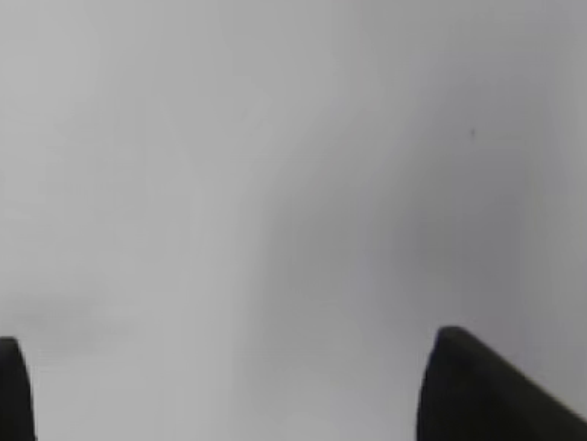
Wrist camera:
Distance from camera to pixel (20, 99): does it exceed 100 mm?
yes
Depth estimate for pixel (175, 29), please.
The camera is separated from pixel (175, 29) by 284 mm.
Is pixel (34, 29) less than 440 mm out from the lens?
yes
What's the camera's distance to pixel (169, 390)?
Relative to the camera, pixel (169, 390) sits at a depth of 317 mm.
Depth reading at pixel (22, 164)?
Pixel (22, 164) sits 289 mm from the camera.
